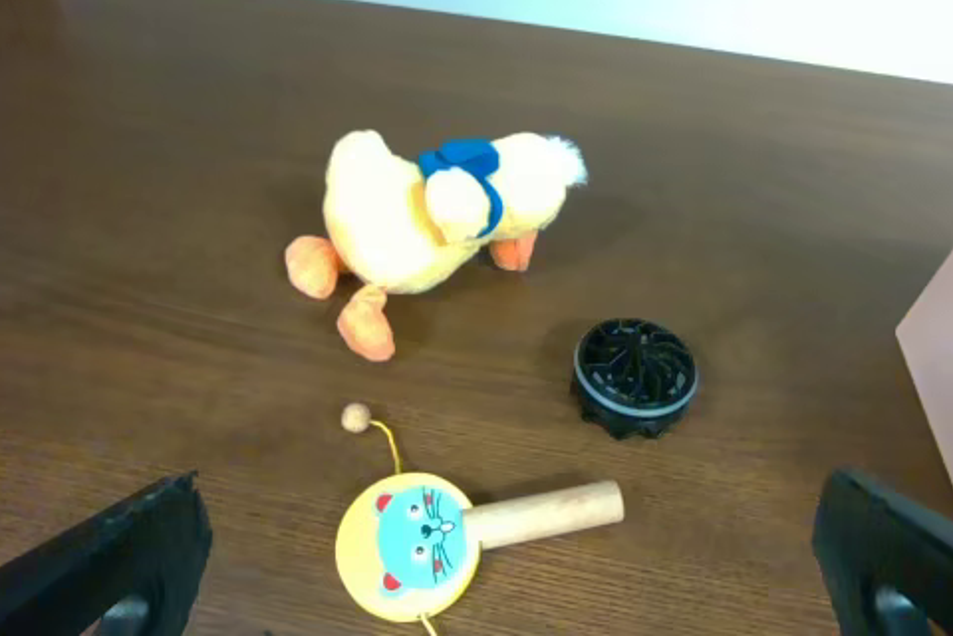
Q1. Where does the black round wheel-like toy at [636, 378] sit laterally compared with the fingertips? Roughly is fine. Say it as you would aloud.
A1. two inches right

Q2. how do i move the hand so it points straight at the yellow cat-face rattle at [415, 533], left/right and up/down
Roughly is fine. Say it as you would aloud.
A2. one inch left and four inches down

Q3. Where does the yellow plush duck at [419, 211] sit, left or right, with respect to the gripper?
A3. left

